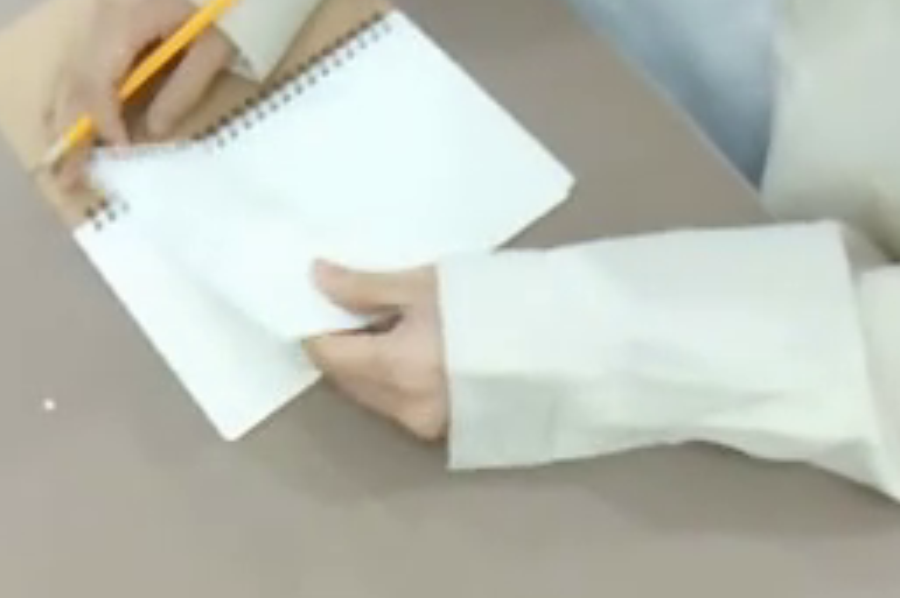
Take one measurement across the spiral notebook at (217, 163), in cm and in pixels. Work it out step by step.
Real size ≈ 20.9 cm
Endpoints: (88, 258), (411, 23)
Size in pixels = sqrt((411 - 88)^2 + (258 - 23)^2) = 399 px
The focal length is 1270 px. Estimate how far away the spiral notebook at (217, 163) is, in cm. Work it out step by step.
Depth = focal length * real size / size in pixels = 1270 * 20.9 / 399 = 66.5 cm
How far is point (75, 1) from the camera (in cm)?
66.4
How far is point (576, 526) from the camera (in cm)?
57.4
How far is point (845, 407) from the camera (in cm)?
52.5
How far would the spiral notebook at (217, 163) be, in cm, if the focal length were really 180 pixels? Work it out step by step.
Depth = focal length * real size / size in pixels = 180 * 20.9 / 399 = 9.4 cm
